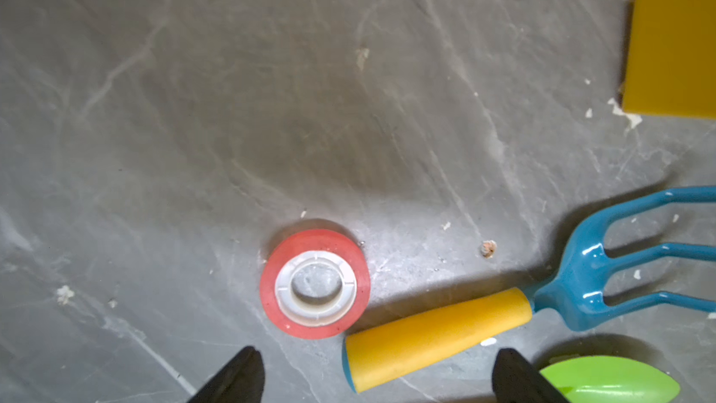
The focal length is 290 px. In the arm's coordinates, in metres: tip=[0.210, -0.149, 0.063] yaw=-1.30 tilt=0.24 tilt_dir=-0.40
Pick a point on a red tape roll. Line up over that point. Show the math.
Red tape roll: pixel (322, 240)
Going straight down, the gripper lands at: (358, 278)
Gap right in the image ≈ -0.017 m
Gap up in the image ≈ 0.019 m
Image right, in the arm's axes = (cos(yaw), sin(yaw)) = (cos(-1.30), sin(-1.30)) = (0.267, -0.964)
Image up, in the arm's axes = (-sin(yaw), cos(yaw)) = (0.964, 0.267)
Move = gap right × image right + gap up × image up = -0.017 × (0.267, -0.964) + 0.019 × (0.964, 0.267) = (0.014, 0.021) m
Goal = tip + move = (0.210, -0.149) + (0.014, 0.021) = (0.224, -0.128) m
Length of the move = √(0.014² + 0.021²) = 0.025 m
Already lined up (within 0.02 m)? 0.025 ≥ 0.02, so no
